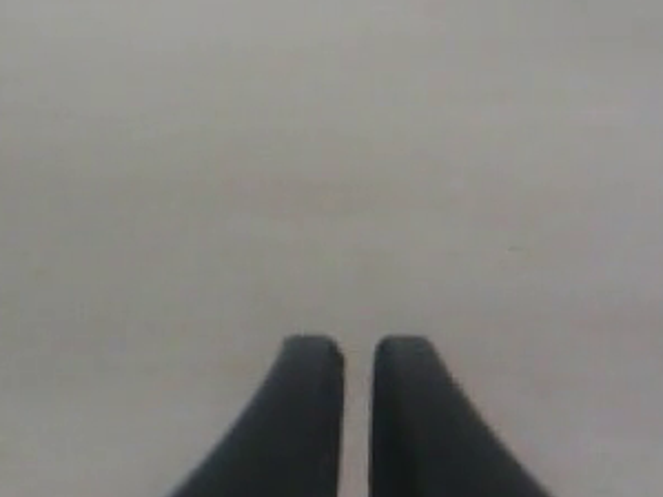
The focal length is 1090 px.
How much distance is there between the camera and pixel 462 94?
0.47 m

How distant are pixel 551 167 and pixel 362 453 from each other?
0.33 metres

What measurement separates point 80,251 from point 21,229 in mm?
32

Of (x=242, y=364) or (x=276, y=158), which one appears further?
(x=276, y=158)

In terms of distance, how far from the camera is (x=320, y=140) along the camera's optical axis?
0.46 metres

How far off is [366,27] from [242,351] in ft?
0.72

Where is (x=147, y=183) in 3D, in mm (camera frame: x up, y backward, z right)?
(27, -455, -76)

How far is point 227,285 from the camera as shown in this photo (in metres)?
0.40

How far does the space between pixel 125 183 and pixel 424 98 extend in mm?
134

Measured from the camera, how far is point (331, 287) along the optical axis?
391 millimetres

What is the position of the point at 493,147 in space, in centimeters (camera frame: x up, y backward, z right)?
(4.1, -44.2, 6.6)

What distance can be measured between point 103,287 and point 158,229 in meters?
0.04

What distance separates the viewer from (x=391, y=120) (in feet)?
1.53

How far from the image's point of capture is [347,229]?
1.358ft

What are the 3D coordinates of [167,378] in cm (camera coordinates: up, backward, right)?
(-4.3, -36.8, -5.4)

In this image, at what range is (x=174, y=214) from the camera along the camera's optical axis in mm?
435

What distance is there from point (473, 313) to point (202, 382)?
9.3 cm

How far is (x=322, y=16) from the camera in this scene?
54.5 centimetres

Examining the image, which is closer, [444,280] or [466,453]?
[466,453]

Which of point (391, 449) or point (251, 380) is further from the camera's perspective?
point (251, 380)

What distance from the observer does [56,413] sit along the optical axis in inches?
14.32

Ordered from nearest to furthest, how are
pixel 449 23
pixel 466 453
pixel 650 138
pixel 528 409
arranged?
pixel 466 453, pixel 528 409, pixel 650 138, pixel 449 23

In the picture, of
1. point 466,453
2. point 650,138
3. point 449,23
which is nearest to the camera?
point 466,453
